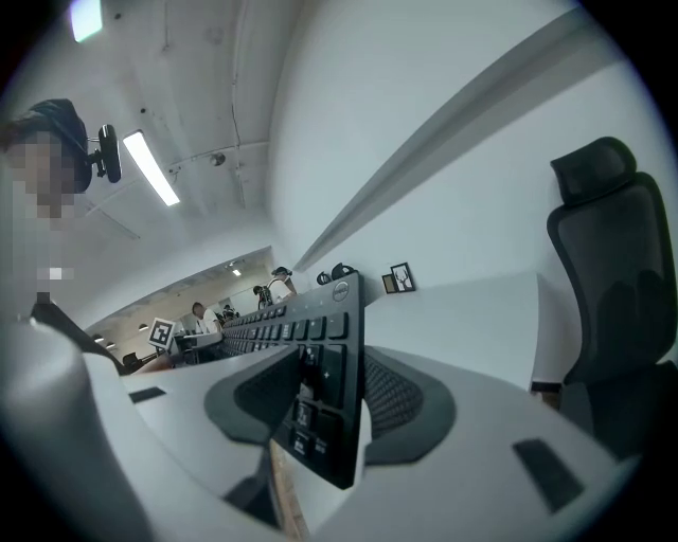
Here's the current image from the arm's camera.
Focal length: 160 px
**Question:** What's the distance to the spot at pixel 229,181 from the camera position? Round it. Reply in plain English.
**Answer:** The spot at pixel 229,181 has a depth from the camera of 121 cm.

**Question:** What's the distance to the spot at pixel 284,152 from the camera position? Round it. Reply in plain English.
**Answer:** The spot at pixel 284,152 has a depth from the camera of 82 cm.

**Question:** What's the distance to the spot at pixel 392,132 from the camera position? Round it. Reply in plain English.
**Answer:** The spot at pixel 392,132 has a depth from the camera of 51 cm.

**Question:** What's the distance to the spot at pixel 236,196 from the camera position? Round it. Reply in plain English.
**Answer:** The spot at pixel 236,196 has a depth from the camera of 140 cm.

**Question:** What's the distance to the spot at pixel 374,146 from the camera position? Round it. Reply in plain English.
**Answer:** The spot at pixel 374,146 has a depth from the camera of 60 cm.

